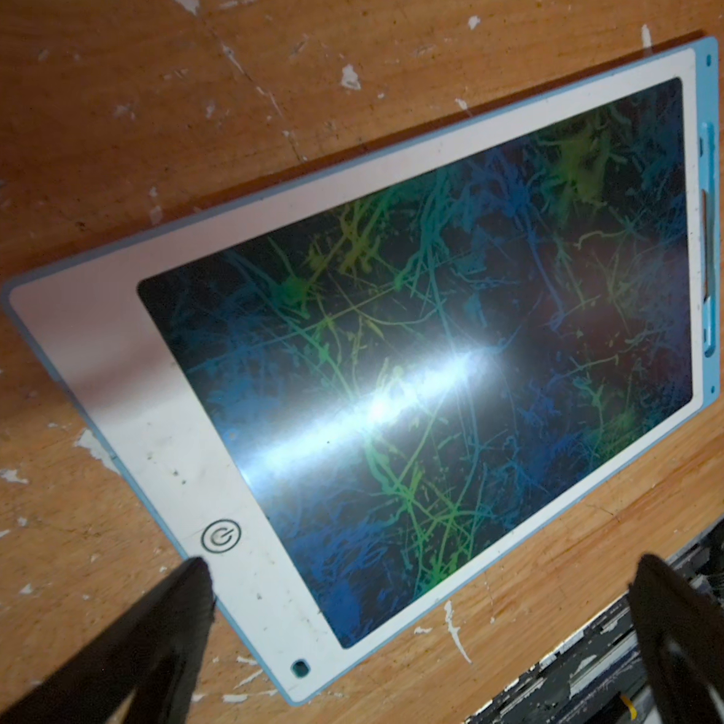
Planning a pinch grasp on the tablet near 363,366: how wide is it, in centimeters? 18.7cm
